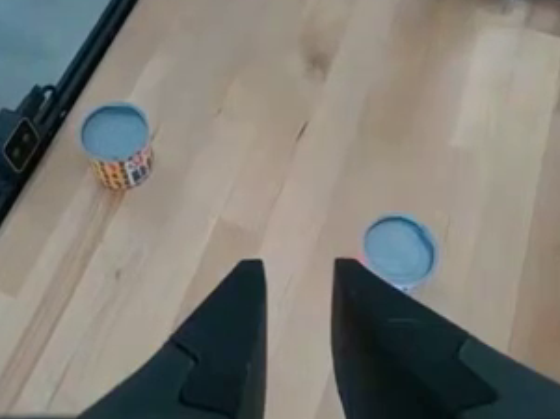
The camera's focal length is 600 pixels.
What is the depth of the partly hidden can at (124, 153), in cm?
57.9
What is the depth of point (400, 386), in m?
0.070
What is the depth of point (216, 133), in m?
0.623
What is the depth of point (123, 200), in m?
0.587
